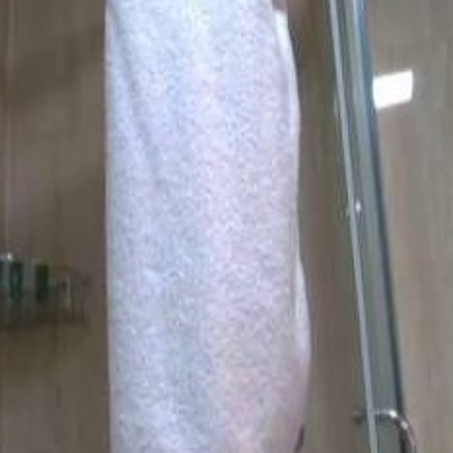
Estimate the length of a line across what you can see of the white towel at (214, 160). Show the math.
True span ≈ 16.1 cm
Edge pixels: (108, 162), (297, 159)
Span in pixels = √((297 - 108)² + (162 - 159)²) = 189 px
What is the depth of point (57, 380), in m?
1.41
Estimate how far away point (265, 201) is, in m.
0.51
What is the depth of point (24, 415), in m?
1.42
